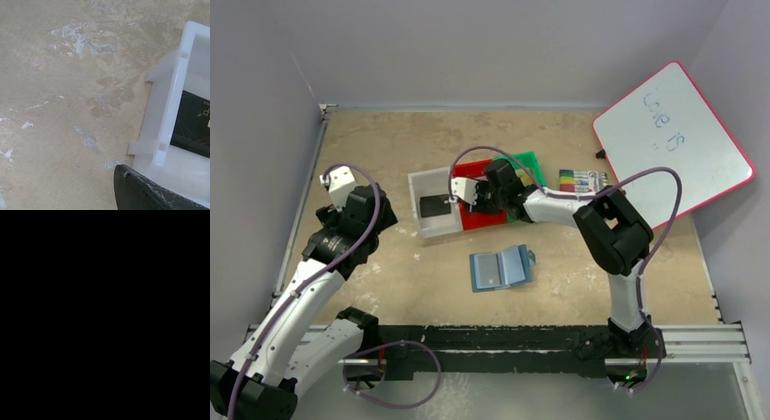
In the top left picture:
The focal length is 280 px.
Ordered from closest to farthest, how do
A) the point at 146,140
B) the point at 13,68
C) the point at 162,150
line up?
the point at 162,150
the point at 146,140
the point at 13,68

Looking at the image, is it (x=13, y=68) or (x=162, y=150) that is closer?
(x=162, y=150)

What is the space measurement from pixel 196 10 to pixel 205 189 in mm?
221

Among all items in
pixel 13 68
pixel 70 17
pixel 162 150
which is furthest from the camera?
pixel 70 17

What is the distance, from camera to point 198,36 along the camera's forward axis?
0.291m

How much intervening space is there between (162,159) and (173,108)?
1.86 inches

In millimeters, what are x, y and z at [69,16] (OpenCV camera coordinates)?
(-44, -106, 343)

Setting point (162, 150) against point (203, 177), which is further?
point (203, 177)

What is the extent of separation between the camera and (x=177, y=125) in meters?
0.347

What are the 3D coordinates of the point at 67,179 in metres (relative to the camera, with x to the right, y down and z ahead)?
(-0.042, 0.083, 0.307)

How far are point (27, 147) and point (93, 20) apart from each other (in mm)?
173

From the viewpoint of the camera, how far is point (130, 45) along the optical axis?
14.03 inches

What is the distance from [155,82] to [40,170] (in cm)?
16.4

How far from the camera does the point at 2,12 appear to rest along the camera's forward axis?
32.3 cm

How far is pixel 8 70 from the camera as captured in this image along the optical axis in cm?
31.2

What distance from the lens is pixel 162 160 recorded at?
0.837ft

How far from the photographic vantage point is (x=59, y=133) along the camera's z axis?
12.36 inches

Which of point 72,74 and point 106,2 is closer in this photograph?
point 72,74

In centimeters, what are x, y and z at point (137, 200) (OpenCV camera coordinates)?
(1.3, 3.8, 11.3)

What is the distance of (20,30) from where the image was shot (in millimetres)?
325

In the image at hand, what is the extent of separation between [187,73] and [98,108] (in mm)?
116

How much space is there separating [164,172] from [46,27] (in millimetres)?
219

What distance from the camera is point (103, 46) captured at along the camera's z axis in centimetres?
34.7
